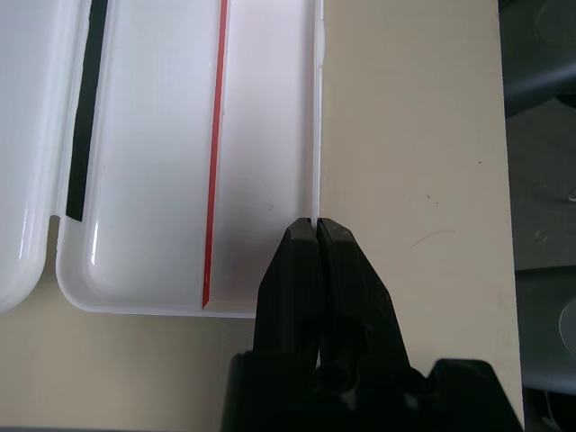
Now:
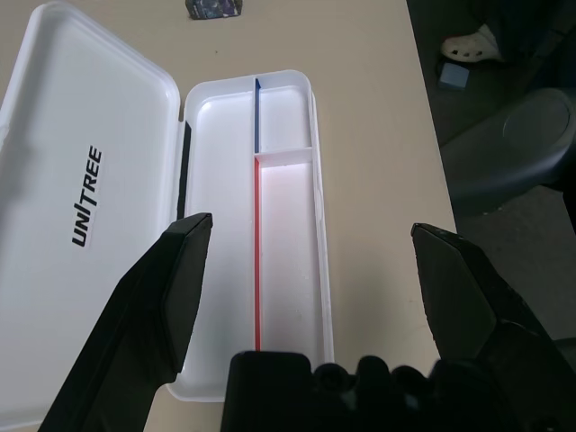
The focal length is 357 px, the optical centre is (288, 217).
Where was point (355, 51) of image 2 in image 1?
out of view
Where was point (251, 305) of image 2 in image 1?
[207, 187]
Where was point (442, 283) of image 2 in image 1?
on the gripper
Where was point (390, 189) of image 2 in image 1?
[424, 40]
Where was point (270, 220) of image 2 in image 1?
[243, 67]
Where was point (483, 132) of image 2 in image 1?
[511, 22]
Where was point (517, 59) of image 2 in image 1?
out of view
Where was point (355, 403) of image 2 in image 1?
on the gripper
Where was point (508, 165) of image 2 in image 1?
[533, 65]
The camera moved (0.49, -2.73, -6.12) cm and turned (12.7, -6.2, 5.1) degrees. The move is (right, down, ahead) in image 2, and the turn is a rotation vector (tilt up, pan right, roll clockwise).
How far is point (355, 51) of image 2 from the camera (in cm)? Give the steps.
Match in image 1: out of view, so can't triangulate
Estimated depth ≈ 24.8 cm
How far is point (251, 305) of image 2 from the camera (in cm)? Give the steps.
Match in image 1: (207, 187)
Lens distortion: small
Without the rotation = (207, 187) rotated by (-12.7, 6.2, -5.1) degrees = (248, 272)
Parallax in y = 272 − 305 = -33 px
Pixels from centre = 272 − 217 = 55 px
Depth = (focal length × move down − pixels from centre × move ahead) / parallax = (357 × (-2.73) − 55 × (-6.12)) / (-33) = (-974.61 − (-336.6)) / (-33) = -638.01 / (-33) = 19.3 cm
